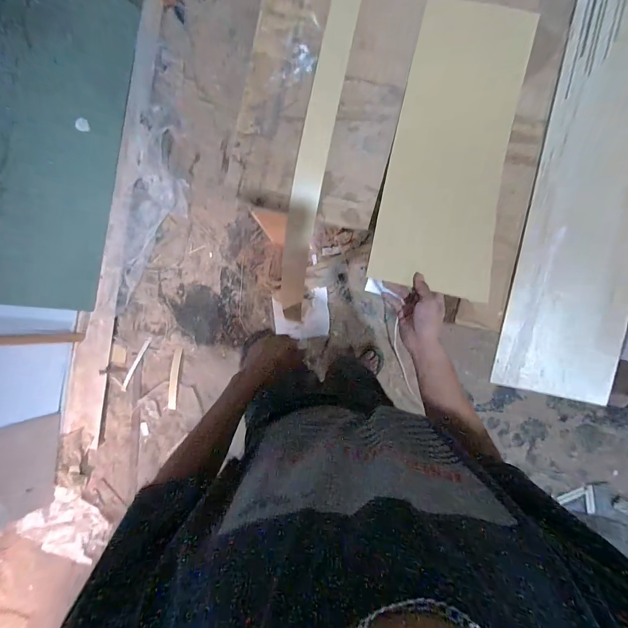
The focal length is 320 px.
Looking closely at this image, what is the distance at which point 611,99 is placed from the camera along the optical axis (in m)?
0.611

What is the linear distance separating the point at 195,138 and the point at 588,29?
1384 millimetres

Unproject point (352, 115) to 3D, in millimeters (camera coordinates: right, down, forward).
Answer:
(73, -388, 631)

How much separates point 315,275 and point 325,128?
889 mm

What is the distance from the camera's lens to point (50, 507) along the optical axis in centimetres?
151.3

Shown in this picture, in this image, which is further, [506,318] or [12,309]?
[12,309]

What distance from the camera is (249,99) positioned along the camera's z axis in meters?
0.631

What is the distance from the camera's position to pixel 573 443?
1.491 m

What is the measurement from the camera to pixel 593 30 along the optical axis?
0.623 meters

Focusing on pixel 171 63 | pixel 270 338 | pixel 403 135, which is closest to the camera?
pixel 270 338

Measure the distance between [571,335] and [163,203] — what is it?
62.14 inches

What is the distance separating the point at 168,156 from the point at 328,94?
1.172 m

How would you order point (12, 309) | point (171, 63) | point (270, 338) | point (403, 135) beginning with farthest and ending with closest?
point (171, 63), point (12, 309), point (403, 135), point (270, 338)

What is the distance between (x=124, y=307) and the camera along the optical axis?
4.918 ft

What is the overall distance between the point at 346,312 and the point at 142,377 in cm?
103.1

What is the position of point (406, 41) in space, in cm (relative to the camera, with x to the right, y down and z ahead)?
(17.8, -53.2, 63.6)

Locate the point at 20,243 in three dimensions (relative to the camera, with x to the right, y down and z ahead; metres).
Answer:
(-1.231, -0.294, 1.292)

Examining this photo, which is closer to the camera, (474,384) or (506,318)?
(506,318)

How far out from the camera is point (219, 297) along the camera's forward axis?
148.8cm

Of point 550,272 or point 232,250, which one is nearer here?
point 550,272

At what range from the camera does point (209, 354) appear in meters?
1.498

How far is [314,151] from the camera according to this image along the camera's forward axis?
1.987ft

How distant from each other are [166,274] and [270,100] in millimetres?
1093
